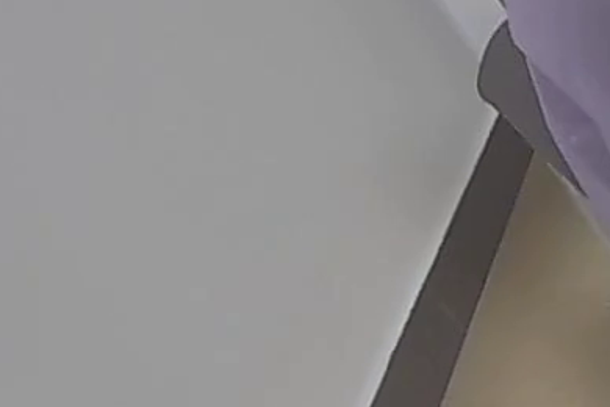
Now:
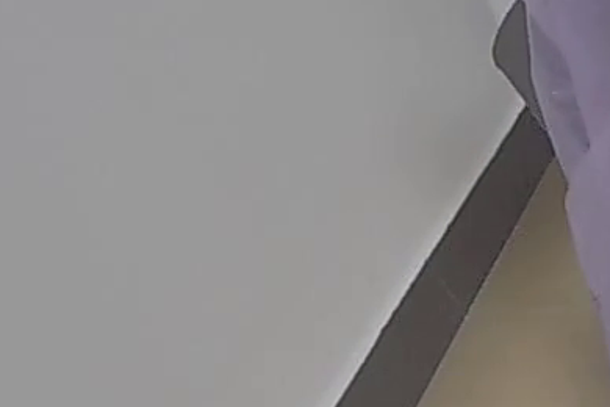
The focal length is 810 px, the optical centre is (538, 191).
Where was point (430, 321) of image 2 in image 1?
[435, 342]
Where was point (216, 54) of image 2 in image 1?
[197, 113]
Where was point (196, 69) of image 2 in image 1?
[180, 131]
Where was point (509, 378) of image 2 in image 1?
[519, 385]
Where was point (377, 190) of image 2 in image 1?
[367, 223]
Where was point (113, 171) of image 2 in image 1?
[116, 240]
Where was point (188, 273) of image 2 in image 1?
[201, 328]
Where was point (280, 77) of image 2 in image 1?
[261, 127]
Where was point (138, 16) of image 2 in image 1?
[118, 87]
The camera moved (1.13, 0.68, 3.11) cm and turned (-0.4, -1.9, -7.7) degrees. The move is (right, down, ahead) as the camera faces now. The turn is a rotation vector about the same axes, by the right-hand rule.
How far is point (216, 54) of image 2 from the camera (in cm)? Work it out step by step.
Match in image 1: (197, 113)
Lens distortion: too large to triangulate
Depth by eye: about 72.0 cm
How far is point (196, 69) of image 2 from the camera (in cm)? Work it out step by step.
Match in image 1: (180, 131)
Lens distortion: too large to triangulate
Depth by eye: about 69.8 cm
